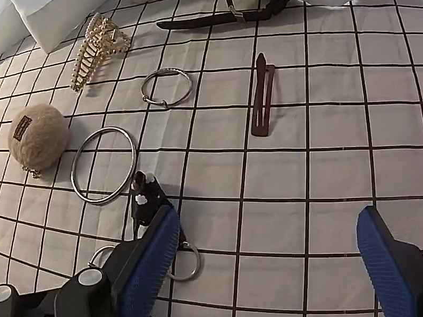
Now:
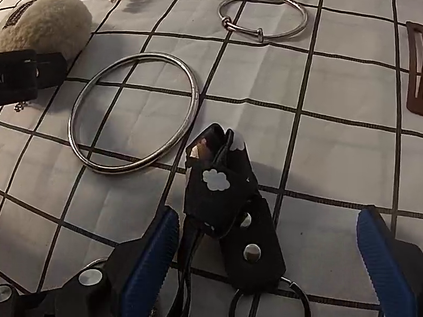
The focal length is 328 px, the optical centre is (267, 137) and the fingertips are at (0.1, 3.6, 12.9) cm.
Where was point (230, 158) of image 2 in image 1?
[146, 187]
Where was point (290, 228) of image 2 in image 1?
[187, 217]
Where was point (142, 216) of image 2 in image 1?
[118, 222]
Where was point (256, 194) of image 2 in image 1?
[166, 201]
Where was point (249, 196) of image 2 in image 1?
[160, 204]
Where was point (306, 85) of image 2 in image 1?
[192, 132]
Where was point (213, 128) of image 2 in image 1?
[138, 174]
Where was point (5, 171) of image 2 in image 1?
[41, 213]
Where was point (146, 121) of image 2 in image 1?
[112, 170]
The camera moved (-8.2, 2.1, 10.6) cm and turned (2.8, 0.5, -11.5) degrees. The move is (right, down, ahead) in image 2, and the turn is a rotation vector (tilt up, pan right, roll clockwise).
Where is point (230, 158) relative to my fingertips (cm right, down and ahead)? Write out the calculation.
Match in image 1: (146, 187)
Lens distortion: too large to triangulate
Depth by eye ≈ 11.3 cm
Right of the camera = (x − centre x) × depth ÷ focal length = (230 − 267) × 11.3 ÷ 328 = -1.3 cm
Down from the camera = (y − centre y) × depth ÷ focal length = (158 − 137) × 11.3 ÷ 328 = 0.7 cm
Offset = (right, down, depth) − fingertips = (-1.3, 0.7, 11.3) − (0.1, 3.6, 12.9) = (-1.4, -2.9, -1.6) cm
Between the fingers? no
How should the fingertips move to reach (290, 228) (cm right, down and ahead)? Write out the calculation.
Match in image 1: (187, 217)
Lens distortion: too large to triangulate
Depth by eye ≈ 12.1 cm
Right of the camera ≈ 0.9 cm
Down from the camera ≈ 3.5 cm
Offset = (right, down, depth) − fingertips = (0.9, 3.5, 12.1) − (0.1, 3.6, 12.9) = (0.8, -0.1, -0.8) cm
Between the fingers? yes
